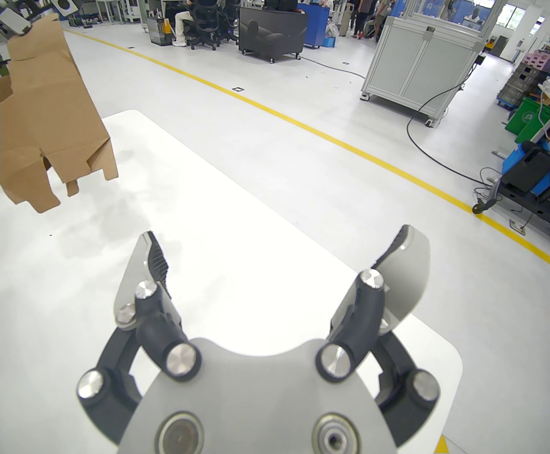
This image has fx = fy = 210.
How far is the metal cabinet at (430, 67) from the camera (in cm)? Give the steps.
Actual size ~ 98.3 cm
Endpoints: (377, 45), (464, 81)
Size in the image = sqrt((464 - 377)**2 + (81 - 45)**2) = 94 px
Depth = focal length * actual size / size in the image = 210 * 98.3 / 94 = 219.6 cm
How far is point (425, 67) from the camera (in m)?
2.048
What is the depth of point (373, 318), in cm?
6.7
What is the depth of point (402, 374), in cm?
6.8
